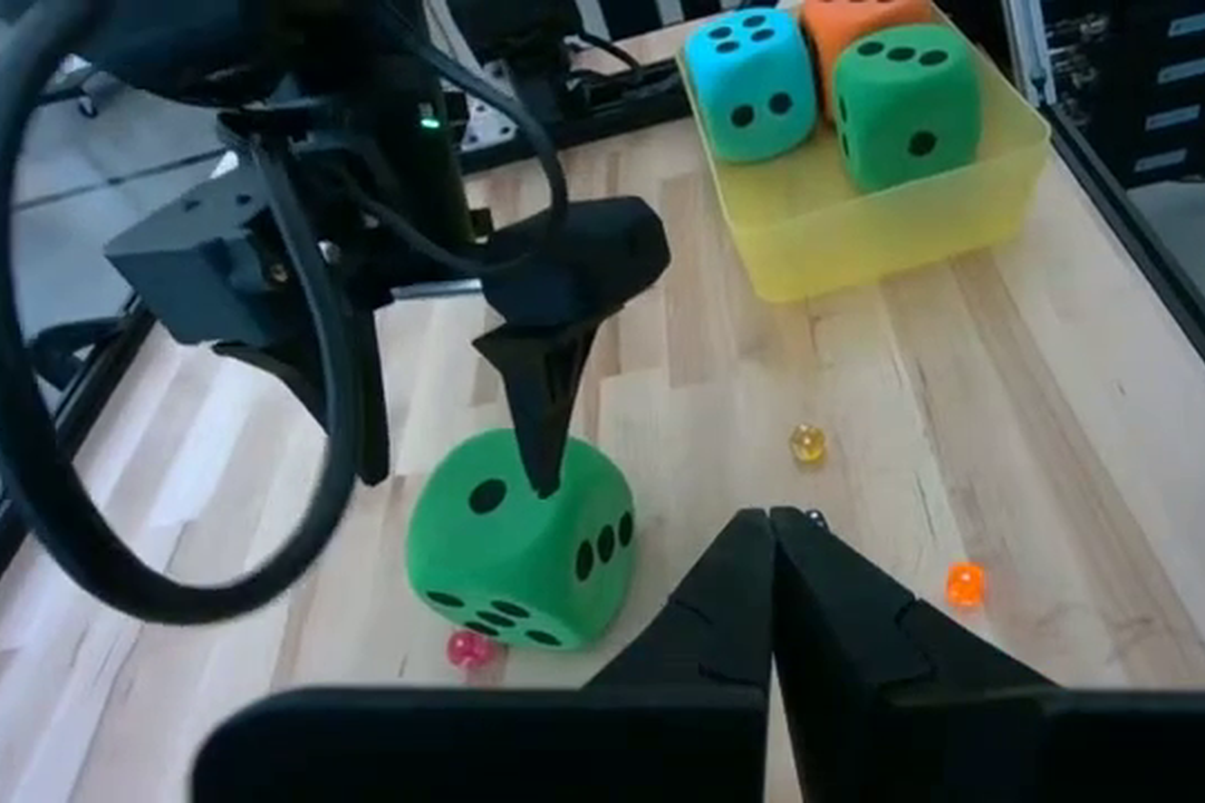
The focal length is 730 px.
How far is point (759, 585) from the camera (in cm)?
7.8
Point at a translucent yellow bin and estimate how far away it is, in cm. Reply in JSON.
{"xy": [824, 237], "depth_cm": 41.7}
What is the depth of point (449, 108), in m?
0.259
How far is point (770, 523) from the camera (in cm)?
10.0
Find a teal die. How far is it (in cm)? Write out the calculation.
Location: (746, 54)
Endpoints: (695, 98), (813, 71)
Apparent span = sqrt((813 - 695)^2 + (98 - 71)^2) = 121 px
True span: about 8.6 cm
Distance = focal length * true span / apparent span = 730 * 8.6 / 121 = 51.9 cm
